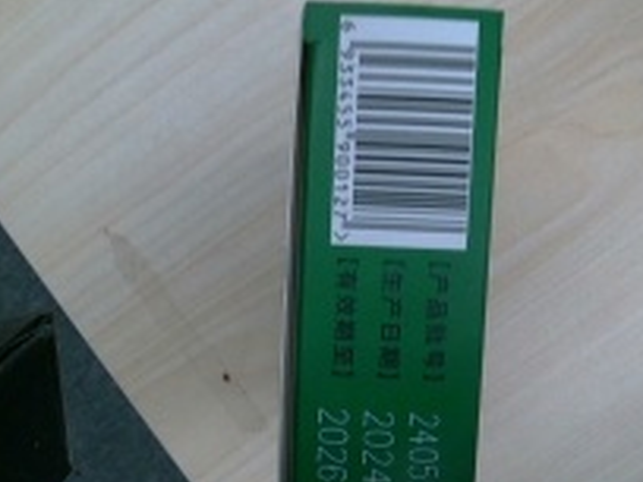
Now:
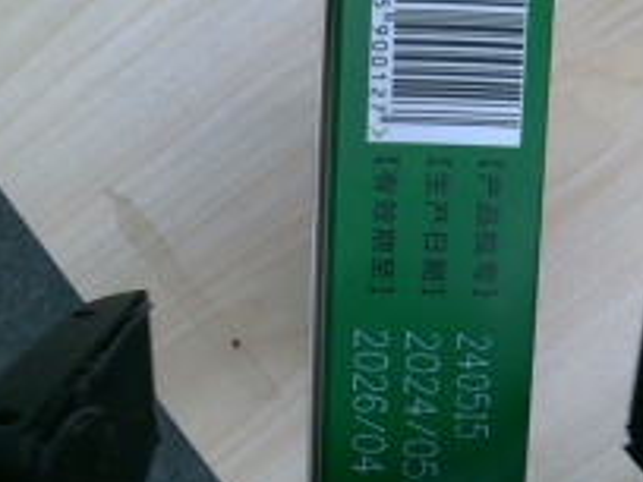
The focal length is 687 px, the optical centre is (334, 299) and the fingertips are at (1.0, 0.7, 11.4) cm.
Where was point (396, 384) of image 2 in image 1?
[355, 456]
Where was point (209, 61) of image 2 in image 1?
[204, 109]
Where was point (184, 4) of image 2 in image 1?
[180, 55]
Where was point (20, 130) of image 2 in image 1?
[22, 173]
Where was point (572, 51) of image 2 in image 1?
[546, 106]
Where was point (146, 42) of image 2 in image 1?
[144, 90]
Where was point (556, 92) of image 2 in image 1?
[527, 150]
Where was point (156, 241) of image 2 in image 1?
[151, 279]
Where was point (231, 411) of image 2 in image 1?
[221, 441]
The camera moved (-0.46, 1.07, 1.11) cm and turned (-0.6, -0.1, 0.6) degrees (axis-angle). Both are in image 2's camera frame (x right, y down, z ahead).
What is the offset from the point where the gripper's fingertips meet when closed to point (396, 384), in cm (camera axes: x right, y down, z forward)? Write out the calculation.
In image 1: (355, 456)
Lens distortion: small
Corrected for the turn = (355, 456) rotated by (0.6, 0.1, -0.6) degrees = (358, 448)
Disparity in y = 448 − 384 = 64 px
Pixels from centre = 448 − 299 = 149 px
Depth = (focal length × move down − pixels from centre × move ahead) / disparity = (687 × 1.07 − 149 × 1.11) / 64 = (735.09 − 165.39) / 64 = 569.7 / 64 = 8.9 cm
Right of the camera = (x − centre x) × depth / focal length = (396 − 334) × 8.9 / 687 = 0.8 cm
Down from the camera = (y − centre y) × depth / focal length = (384 − 299) × 8.9 / 687 = 1.1 cm
Offset = (right, down, depth) − fingertips = (0.8, 1.1, 8.9) − (1.0, 0.7, 11.4) = (-0.2, 0.4, -2.5) cm
If I closed now, would that point be between the fingertips? yes
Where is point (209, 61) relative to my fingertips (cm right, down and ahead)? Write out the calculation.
In image 1: (204, 109)
Lens distortion: small
Corrected for the turn = (204, 109) rotated by (0.6, 0.1, -0.6) degrees = (203, 103)
Disparity in y = 103 − 61 = 42 px
Pixels from centre = 103 − 299 = -196 px
Depth = (focal length × move down − pixels from centre × move ahead) / disparity = (687 × 1.07 − (-196) × 1.11) / 42 = (735.09 − (-217.56)) / 42 = 952.65 / 42 = 22.7 cm
Right of the camera = (x − centre x) × depth / focal length = (209 − 334) × 22.7 / 687 = -4.1 cm
Down from the camera = (y − centre y) × depth / focal length = (61 − 299) × 22.7 / 687 = -7.9 cm
Offset = (right, down, depth) − fingertips = (-4.1, -7.9, 22.7) − (1.0, 0.7, 11.4) = (-5.1, -8.6, 11.3) cm
If I closed now, would that point be between the fingertips? no
